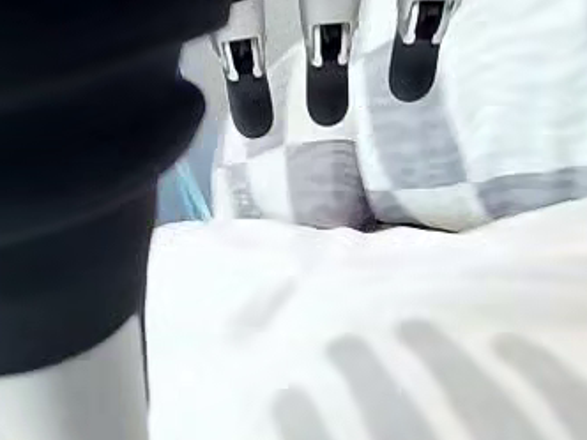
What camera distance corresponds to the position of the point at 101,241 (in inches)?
2.78

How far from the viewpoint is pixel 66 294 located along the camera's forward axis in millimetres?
71

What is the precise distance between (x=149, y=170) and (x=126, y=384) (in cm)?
3.8

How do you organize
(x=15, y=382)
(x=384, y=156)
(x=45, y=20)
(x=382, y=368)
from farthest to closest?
(x=384, y=156) > (x=382, y=368) > (x=15, y=382) > (x=45, y=20)

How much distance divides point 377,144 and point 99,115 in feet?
1.851

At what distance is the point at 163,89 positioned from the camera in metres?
0.066

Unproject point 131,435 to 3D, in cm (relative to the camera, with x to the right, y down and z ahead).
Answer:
(-2.6, 3.5, 9.0)

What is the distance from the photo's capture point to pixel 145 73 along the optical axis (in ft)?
0.207

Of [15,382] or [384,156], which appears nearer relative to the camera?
[15,382]

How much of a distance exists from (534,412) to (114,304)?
177mm

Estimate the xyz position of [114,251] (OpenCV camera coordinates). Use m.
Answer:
(-0.024, 0.004, 0.072)

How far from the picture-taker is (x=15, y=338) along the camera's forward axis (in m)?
0.071

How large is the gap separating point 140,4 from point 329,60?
161 millimetres

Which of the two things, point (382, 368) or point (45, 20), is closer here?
point (45, 20)

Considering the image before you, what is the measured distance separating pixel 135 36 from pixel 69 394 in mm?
52

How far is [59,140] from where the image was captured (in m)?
0.059

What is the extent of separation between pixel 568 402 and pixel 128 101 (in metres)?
0.197

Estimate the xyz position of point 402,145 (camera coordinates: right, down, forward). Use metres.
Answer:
(0.111, -0.076, 0.580)

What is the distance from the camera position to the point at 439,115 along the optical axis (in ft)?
1.681

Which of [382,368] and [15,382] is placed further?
[382,368]

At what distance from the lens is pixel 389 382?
0.238 meters

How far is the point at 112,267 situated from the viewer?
0.241ft

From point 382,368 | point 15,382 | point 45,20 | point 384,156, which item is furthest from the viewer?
point 384,156
